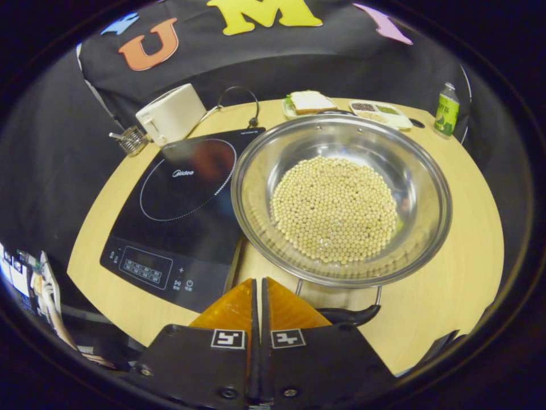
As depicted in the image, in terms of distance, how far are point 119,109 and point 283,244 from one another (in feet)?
3.506

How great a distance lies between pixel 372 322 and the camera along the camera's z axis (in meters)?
0.156

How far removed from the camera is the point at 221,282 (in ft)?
0.581

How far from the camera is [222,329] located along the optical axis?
0.228 ft

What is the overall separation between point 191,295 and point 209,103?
0.749 metres

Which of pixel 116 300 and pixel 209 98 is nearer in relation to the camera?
pixel 116 300

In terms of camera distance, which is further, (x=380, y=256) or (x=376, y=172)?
(x=376, y=172)

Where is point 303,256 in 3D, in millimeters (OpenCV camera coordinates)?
(38, 70, 210)

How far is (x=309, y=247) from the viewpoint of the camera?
8.57 inches

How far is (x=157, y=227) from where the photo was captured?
23.5 cm

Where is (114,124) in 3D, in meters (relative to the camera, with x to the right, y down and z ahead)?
(-0.742, -0.450, 0.543)

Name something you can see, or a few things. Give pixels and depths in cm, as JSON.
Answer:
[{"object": "pot", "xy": [340, 199], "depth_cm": 25.0}]

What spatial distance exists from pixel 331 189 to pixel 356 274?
14.5 centimetres

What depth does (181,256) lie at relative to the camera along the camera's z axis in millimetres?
201

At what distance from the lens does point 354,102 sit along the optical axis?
1.429 feet

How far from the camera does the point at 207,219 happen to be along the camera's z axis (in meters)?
0.229

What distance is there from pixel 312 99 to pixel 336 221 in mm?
400

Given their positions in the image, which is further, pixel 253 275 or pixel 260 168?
pixel 260 168
